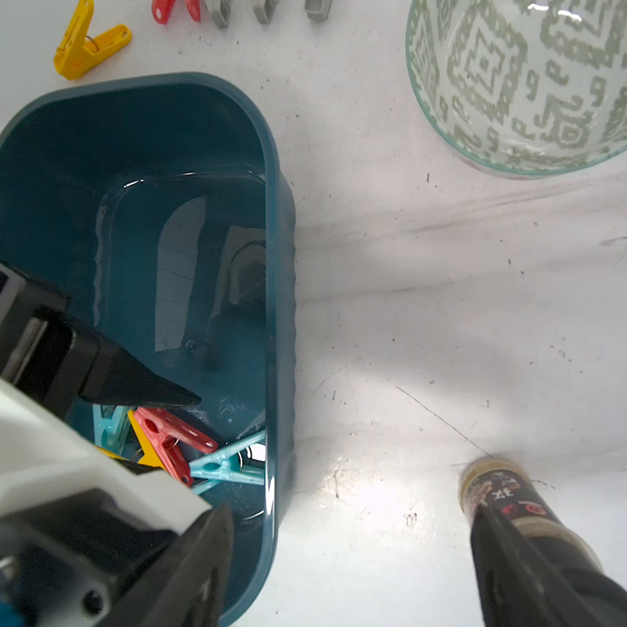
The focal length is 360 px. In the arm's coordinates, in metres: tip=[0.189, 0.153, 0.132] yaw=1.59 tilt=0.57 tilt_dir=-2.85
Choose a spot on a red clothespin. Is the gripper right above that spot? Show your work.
Red clothespin: at (166, 428)
Going straight down, the gripper lands at: (389, 432)
Gap right in the image ≈ -0.133 m
Gap up in the image ≈ 0.001 m
Image right, in the arm's axes = (cos(yaw), sin(yaw)) = (cos(1.59), sin(1.59)) = (-0.019, 1.000)
Image up, in the arm's axes = (-sin(yaw), cos(yaw)) = (-1.000, -0.019)
Move = gap right × image right + gap up × image up = -0.133 × (-0.019, 1.000) + 0.001 × (-1.000, -0.019) = (0.002, -0.133) m
Goal = tip + move = (0.189, 0.153) + (0.002, -0.133) = (0.191, 0.020) m
Distance to move = √(0.002² + (-0.133)²) = 0.133 m
Lined up (within 0.02 m)? 0.133 ≥ 0.02, so no
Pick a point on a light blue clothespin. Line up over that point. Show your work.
Light blue clothespin: at (216, 466)
Going straight down, the gripper lands at: (389, 432)
Gap right in the image ≈ -0.104 m
Gap up in the image ≈ -0.022 m
Image right, in the arm's axes = (cos(yaw), sin(yaw)) = (cos(1.59), sin(1.59)) = (-0.019, 1.000)
Image up, in the arm's axes = (-sin(yaw), cos(yaw)) = (-1.000, -0.019)
Move = gap right × image right + gap up × image up = -0.104 × (-0.019, 1.000) + (-0.022) × (-1.000, -0.019) = (0.024, -0.104) m
Goal = tip + move = (0.189, 0.153) + (0.024, -0.104) = (0.213, 0.049) m
Distance to move = √(0.024² + (-0.104)²) = 0.107 m
Lined up before the move (within 0.02 m)? 0.107 ≥ 0.02, so no
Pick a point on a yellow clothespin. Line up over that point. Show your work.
Yellow clothespin: at (83, 52)
Going straight down, the gripper lands at: (389, 432)
Gap right in the image ≈ -0.210 m
Gap up in the image ≈ 0.236 m
Image right, in the arm's axes = (cos(yaw), sin(yaw)) = (cos(1.59), sin(1.59)) = (-0.019, 1.000)
Image up, in the arm's axes = (-sin(yaw), cos(yaw)) = (-1.000, -0.019)
Move = gap right × image right + gap up × image up = -0.210 × (-0.019, 1.000) + 0.236 × (-1.000, -0.019) = (-0.232, -0.214) m
Goal = tip + move = (0.189, 0.153) + (-0.232, -0.214) = (-0.043, -0.061) m
Distance to move = √((-0.232)² + (-0.214)²) = 0.316 m
Lined up before the move (within 0.02 m)? 0.316 ≥ 0.02, so no
